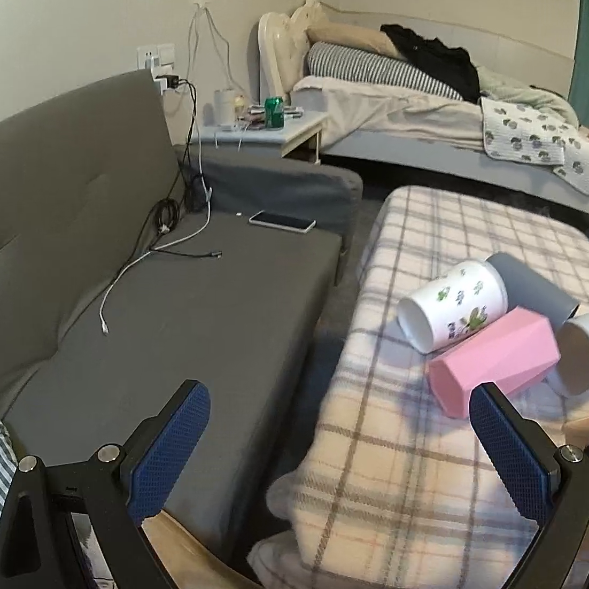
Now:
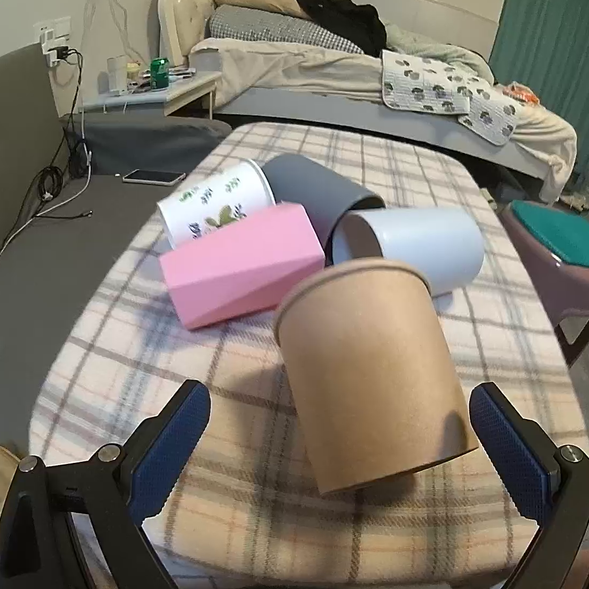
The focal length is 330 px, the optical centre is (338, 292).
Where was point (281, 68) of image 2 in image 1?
[386, 112]
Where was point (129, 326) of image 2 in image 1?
[391, 413]
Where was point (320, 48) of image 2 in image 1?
[421, 93]
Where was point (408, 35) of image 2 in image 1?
[496, 78]
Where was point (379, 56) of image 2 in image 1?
[478, 103]
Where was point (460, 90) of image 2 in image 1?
[555, 140]
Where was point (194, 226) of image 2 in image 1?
[452, 325]
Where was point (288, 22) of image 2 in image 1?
[387, 64]
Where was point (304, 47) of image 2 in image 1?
[406, 91]
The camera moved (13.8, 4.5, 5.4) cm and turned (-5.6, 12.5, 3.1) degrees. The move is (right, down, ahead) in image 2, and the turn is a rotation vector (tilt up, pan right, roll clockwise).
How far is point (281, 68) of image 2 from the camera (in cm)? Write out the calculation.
In image 1: (386, 112)
Lens distortion: too large to triangulate
Depth ≈ 117.4 cm
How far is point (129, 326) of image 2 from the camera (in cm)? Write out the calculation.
In image 1: (391, 413)
Lens distortion: too large to triangulate
Depth ≈ 19.5 cm
